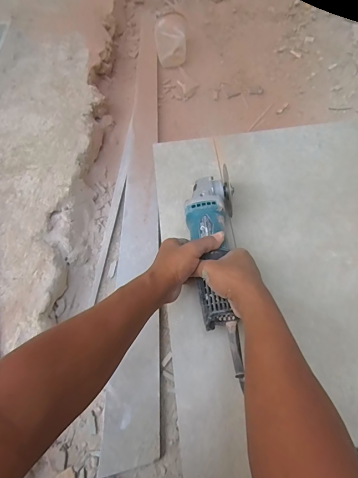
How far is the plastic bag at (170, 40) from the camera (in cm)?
83.6
